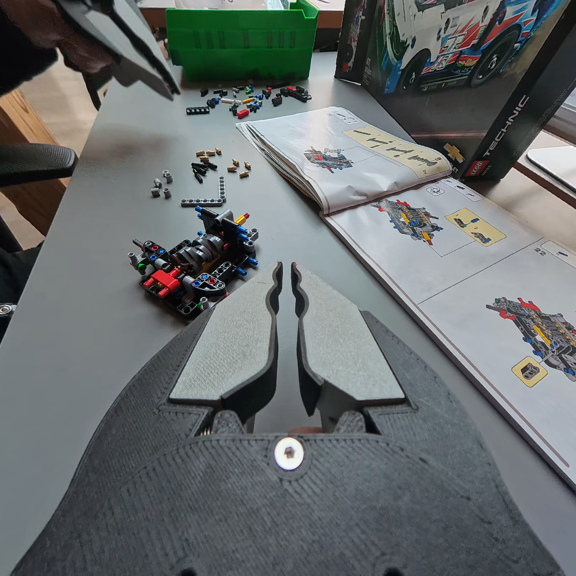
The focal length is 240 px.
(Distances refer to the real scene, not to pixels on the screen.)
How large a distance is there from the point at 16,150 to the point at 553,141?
81.3 cm

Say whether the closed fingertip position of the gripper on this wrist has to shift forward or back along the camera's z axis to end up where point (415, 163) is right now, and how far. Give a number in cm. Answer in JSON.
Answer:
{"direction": "forward", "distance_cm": 14.9}

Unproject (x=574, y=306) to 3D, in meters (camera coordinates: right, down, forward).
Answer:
(0.239, 0.015, 0.201)

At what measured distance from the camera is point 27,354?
0.173 m

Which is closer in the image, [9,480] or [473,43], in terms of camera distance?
[9,480]

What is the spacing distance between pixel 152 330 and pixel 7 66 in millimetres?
423

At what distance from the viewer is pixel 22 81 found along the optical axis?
0.334 meters

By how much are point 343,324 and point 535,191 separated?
385 millimetres

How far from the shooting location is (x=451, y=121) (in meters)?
0.310

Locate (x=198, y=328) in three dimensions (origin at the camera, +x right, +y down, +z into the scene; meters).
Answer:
(-0.032, 0.015, 0.087)

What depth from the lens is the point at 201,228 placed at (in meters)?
0.253

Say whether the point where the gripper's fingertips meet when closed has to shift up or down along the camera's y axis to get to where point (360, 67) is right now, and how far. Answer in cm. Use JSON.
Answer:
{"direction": "up", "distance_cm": 44.8}

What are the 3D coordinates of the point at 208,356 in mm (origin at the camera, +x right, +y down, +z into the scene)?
(-25, 22, 76)

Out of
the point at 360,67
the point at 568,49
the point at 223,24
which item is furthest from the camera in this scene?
the point at 360,67

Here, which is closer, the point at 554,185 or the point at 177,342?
the point at 177,342

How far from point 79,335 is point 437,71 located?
1.660 ft

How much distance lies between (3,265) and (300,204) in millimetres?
329

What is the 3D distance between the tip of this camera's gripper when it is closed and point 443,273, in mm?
157

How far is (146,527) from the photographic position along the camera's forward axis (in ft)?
0.133

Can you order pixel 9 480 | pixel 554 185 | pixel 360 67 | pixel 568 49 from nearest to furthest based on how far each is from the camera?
pixel 9 480
pixel 568 49
pixel 554 185
pixel 360 67

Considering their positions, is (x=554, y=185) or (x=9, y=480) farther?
(x=554, y=185)

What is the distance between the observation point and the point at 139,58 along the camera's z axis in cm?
29.9

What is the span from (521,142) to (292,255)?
300 mm

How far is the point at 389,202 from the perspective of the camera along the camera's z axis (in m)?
0.278

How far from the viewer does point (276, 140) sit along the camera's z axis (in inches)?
14.19

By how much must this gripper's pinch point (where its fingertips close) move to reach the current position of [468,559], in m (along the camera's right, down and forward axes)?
(0.029, 0.056, -0.115)

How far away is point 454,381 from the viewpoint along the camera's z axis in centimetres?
16.9
